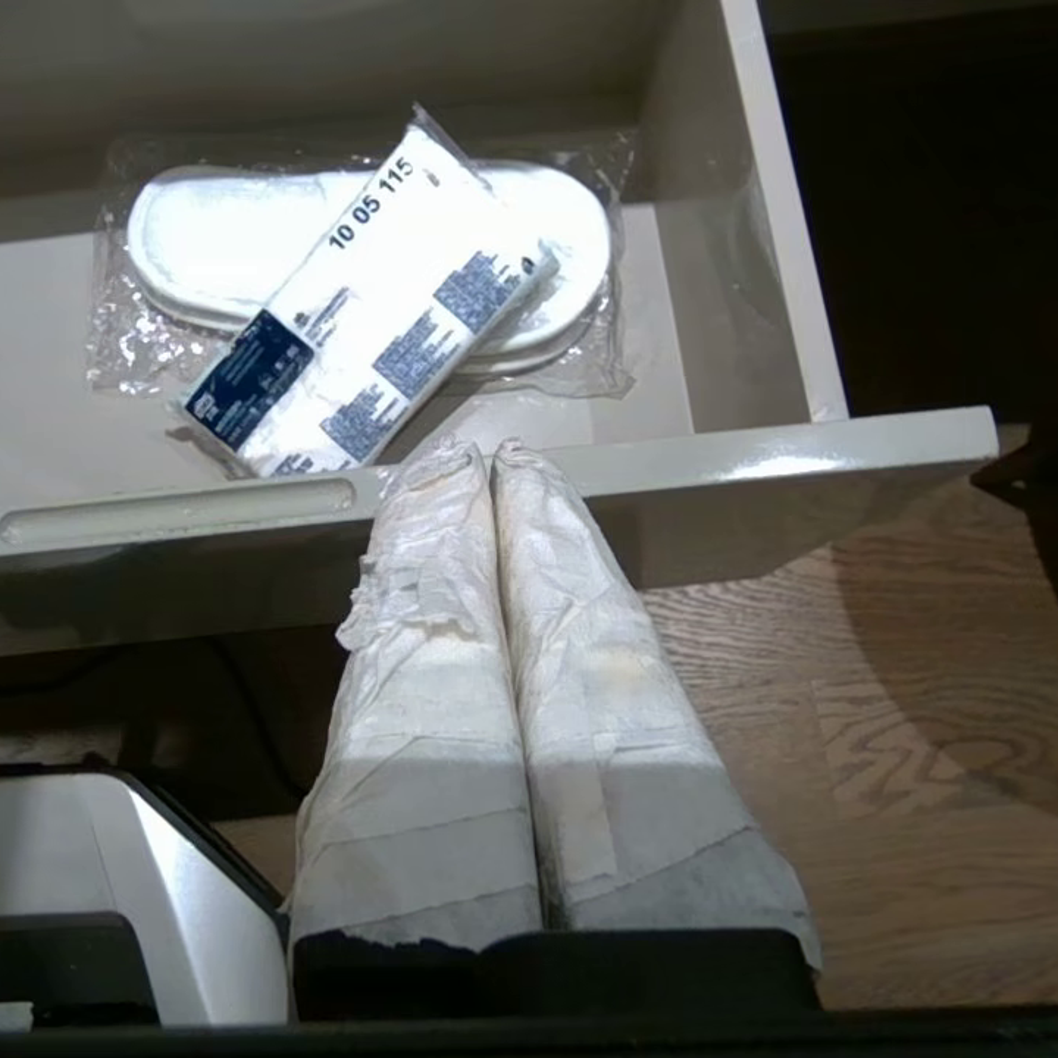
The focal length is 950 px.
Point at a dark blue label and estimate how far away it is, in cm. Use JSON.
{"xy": [266, 357], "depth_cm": 47.2}
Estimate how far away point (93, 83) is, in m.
0.49
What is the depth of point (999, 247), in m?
0.91
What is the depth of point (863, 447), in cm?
30.1
